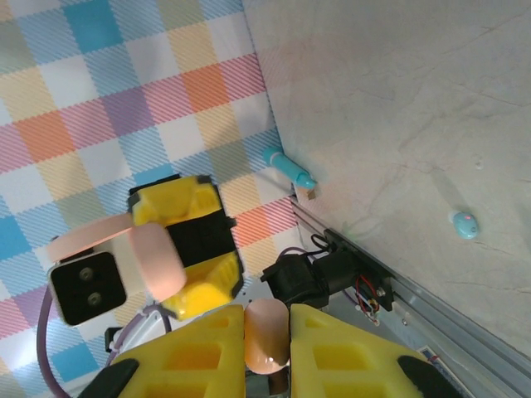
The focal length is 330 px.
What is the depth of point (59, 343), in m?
0.783
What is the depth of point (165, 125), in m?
0.726
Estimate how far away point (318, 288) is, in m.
0.499
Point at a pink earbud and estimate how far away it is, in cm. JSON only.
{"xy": [267, 337], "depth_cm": 8.6}
